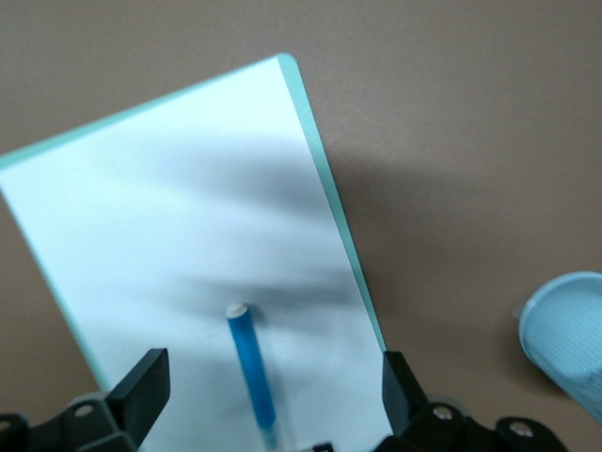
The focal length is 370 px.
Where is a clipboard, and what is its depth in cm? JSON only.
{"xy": [179, 207], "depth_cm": 25.1}
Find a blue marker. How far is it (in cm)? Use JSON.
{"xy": [252, 379], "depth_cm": 26.1}
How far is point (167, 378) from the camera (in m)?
0.151
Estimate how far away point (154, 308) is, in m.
0.267
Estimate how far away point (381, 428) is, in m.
0.284
